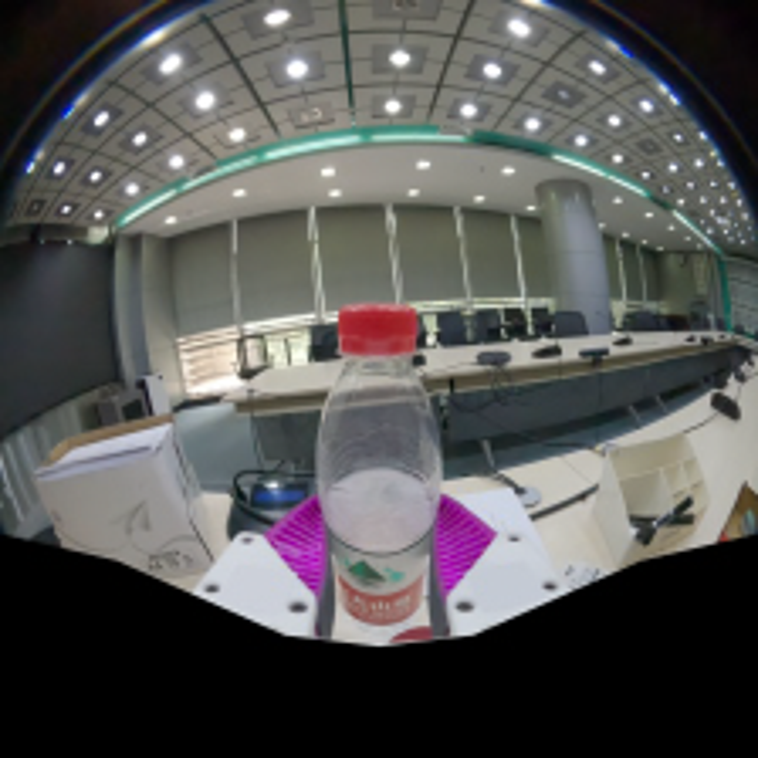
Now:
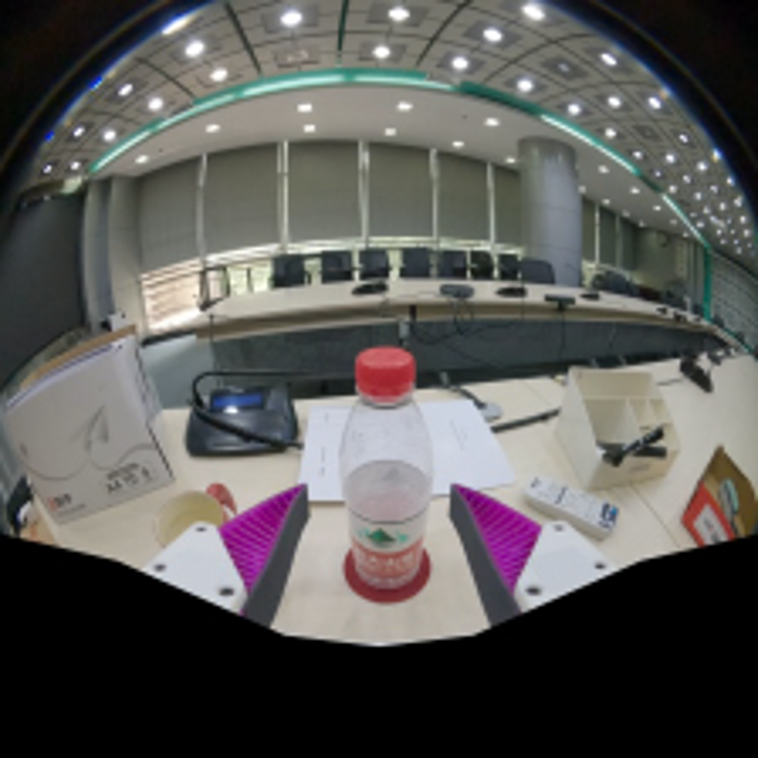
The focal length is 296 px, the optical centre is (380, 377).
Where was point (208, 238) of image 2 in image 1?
[244, 306]
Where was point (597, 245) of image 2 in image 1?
[622, 281]
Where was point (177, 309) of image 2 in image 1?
[215, 375]
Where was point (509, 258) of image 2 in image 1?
[541, 312]
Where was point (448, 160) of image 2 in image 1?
[472, 217]
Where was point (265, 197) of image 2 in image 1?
[298, 266]
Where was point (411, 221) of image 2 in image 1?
[443, 283]
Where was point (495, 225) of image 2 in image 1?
[524, 278]
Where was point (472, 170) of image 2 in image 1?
[496, 224]
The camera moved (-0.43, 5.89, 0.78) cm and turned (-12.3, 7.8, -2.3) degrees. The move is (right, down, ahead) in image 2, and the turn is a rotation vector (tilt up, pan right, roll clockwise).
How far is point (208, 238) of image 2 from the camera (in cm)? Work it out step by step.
Match in image 1: (244, 306)
Lens distortion: too large to triangulate
Estimated depth ≈ 375.7 cm
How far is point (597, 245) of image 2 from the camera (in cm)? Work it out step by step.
Match in image 1: (622, 281)
Lens distortion: too large to triangulate
Estimated depth ≈ 559.4 cm
